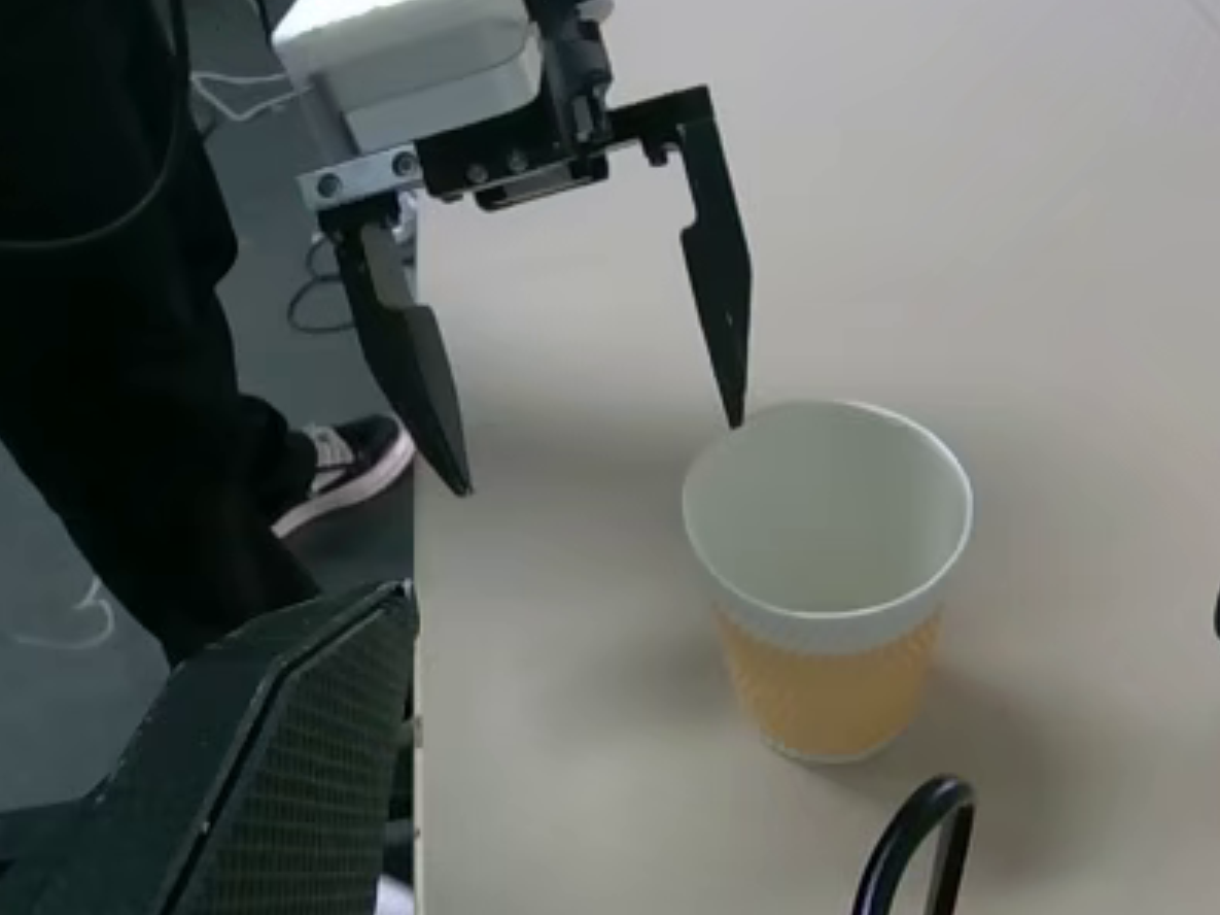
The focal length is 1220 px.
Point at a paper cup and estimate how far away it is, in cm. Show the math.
Position in the image: (823, 508)
Edges: (796, 403), (897, 735)
Size in the image = √((897 - 796)² + (735 - 403)²) = 347 px
Real size ≈ 9.8 cm
Distance = focal length · real size / size in the image = 1220 · 9.8 / 347 = 34.5 cm
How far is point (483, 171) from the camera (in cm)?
29.9
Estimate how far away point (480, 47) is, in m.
0.235
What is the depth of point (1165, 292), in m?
0.471
